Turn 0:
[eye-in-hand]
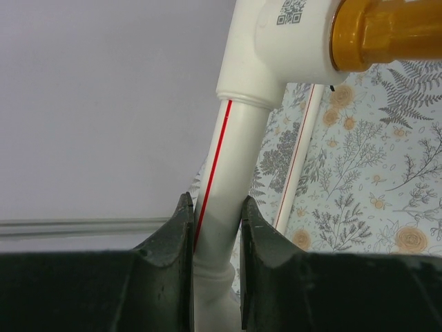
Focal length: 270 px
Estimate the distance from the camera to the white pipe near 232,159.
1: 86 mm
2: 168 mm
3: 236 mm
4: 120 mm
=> 4: 120 mm
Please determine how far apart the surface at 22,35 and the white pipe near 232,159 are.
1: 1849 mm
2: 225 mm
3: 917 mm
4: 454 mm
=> 4: 454 mm
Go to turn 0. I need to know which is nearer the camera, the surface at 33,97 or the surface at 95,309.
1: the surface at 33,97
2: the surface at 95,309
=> 2: the surface at 95,309
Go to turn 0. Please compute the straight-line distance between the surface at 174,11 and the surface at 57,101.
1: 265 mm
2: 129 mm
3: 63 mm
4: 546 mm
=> 1: 265 mm
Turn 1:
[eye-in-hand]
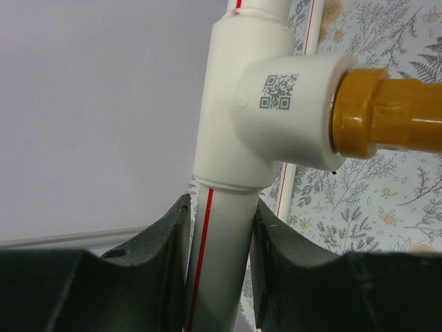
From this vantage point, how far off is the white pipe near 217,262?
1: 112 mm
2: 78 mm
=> 1: 112 mm
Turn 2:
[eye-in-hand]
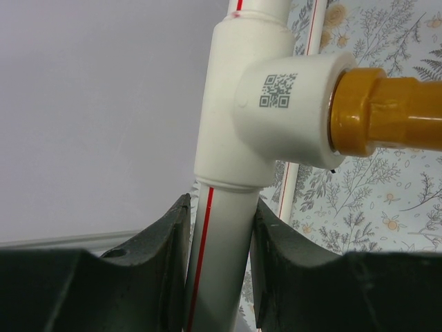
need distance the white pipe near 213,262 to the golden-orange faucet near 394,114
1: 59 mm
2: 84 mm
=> 2: 84 mm
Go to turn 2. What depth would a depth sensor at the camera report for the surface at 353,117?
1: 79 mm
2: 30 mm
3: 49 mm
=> 1: 79 mm
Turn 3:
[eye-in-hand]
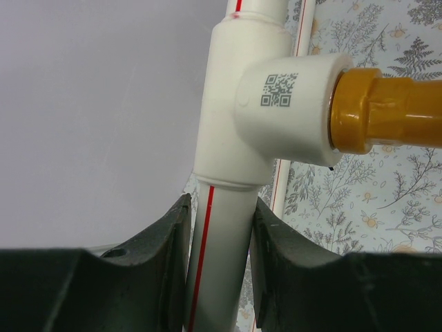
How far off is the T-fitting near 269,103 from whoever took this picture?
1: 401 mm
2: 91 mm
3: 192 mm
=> 2: 91 mm
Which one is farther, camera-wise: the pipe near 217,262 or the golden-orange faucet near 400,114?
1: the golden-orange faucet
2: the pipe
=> 2: the pipe
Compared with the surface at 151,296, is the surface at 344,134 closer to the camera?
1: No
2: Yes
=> 1: No
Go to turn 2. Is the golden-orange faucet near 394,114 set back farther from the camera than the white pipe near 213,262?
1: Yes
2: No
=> 2: No
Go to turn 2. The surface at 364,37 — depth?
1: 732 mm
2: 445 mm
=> 2: 445 mm
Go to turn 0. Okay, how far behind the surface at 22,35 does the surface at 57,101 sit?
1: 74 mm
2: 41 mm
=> 1: 74 mm
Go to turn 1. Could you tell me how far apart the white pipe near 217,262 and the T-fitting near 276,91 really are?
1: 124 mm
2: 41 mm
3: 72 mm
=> 3: 72 mm
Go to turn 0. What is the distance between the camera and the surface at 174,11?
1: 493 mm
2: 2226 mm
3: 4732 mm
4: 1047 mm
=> 1: 493 mm
